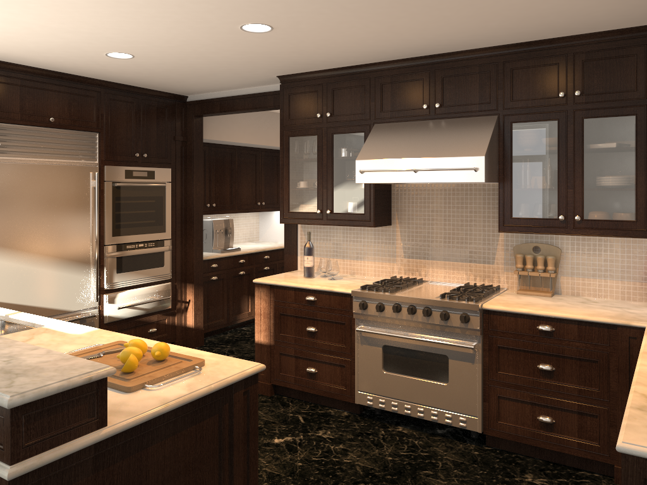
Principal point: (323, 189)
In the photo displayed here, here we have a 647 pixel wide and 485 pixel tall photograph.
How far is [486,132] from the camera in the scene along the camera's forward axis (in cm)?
366

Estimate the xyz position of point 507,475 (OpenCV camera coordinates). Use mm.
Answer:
(1049, 1626, 3176)

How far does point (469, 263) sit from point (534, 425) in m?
1.20

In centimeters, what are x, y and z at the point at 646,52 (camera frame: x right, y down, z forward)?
(190, -81, 328)

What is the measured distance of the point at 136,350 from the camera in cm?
220

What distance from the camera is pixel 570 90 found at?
3507mm

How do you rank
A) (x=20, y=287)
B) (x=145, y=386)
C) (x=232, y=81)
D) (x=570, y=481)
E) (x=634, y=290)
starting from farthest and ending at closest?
(x=232, y=81)
(x=20, y=287)
(x=634, y=290)
(x=570, y=481)
(x=145, y=386)

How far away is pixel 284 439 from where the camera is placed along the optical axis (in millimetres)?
3624

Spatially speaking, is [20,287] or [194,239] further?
[194,239]

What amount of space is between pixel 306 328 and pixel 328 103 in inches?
69.4

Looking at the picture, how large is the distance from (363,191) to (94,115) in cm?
246

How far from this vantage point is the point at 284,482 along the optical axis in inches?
122

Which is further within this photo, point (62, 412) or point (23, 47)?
point (23, 47)

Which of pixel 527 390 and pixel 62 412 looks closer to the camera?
pixel 62 412

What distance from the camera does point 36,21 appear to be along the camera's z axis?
126 inches

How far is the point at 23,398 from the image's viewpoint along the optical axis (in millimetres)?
1455

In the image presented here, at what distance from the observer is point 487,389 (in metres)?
3.48

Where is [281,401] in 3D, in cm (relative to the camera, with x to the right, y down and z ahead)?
(-32, 163, 427)

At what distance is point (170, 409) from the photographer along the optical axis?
1873 mm

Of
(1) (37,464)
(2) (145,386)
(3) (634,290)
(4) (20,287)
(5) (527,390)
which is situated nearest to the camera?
(1) (37,464)

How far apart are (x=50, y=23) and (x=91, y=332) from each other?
5.86ft

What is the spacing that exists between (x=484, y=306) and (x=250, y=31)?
7.31 feet

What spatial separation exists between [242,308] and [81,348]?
4.01 meters
